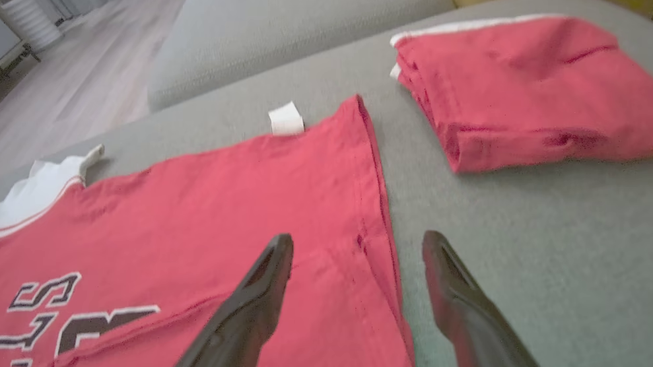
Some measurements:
camera-nearest of the spot at (550, 265) and the spot at (341, 166) = the spot at (550, 265)
depth offset the spot at (156, 93) relative to the spot at (276, 162) = 325 mm
distance from camera to the spot at (509, 228) = 173 mm
the spot at (156, 93) distance from the spot at (550, 265) = 620 mm
depth at the spot at (512, 298) = 149 mm
